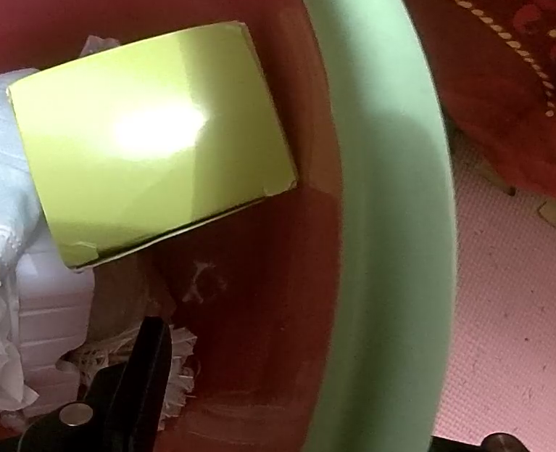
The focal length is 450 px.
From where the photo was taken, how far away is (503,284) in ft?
0.849

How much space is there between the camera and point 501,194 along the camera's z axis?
263mm

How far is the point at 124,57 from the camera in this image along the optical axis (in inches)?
3.78

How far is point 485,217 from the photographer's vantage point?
0.262 metres

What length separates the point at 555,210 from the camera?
26.0cm

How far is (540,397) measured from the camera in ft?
0.833

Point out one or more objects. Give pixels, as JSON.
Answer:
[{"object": "bin", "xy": [372, 165]}, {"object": "yellow-green box", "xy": [154, 143]}]
